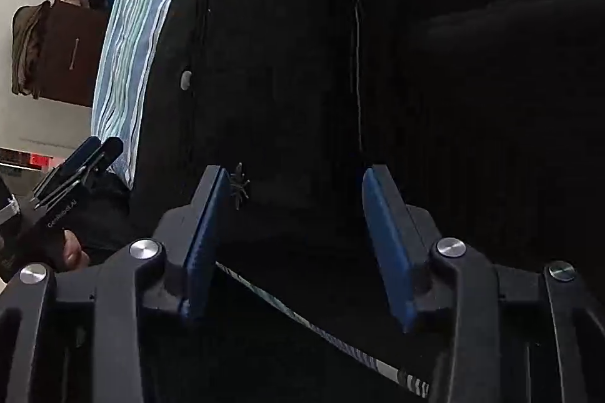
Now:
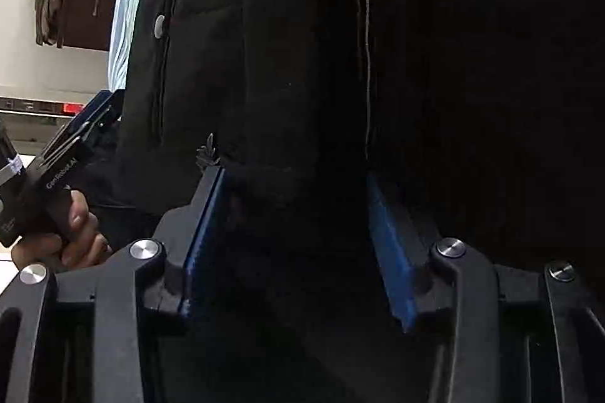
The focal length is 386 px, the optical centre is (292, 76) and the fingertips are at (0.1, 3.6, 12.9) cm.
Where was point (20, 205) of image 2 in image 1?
[19, 243]
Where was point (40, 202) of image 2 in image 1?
[39, 240]
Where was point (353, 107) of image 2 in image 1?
[350, 141]
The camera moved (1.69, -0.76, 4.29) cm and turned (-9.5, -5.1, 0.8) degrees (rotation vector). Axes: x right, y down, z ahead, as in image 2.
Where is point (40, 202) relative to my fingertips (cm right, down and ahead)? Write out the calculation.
Same point in image 1: (39, 240)
Lens distortion: large, but it has little effect on this depth
Corrected for the turn = (39, 240) rotated by (9.5, 5.1, -0.8) degrees = (99, 166)
Parallax in x = 99 − 40 = 59 px
Pixels from centre = 99 − 292 = -193 px
Depth = (focal length × move right − pixels from centre × move ahead) ÷ parallax = (386 × 1.69 − (-193) × 4.29) ÷ 59 = (652.34 − (-827.97)) ÷ 59 = 1480.31 ÷ 59 = 25.1 cm
Right of the camera ≈ -20.3 cm
Down from the camera ≈ 10.1 cm
Offset = (right, down, depth) − fingertips = (-20.3, 10.1, 25.1) − (0.1, 3.6, 12.9) = (-20.4, 6.5, 12.2) cm
Between the fingers? no
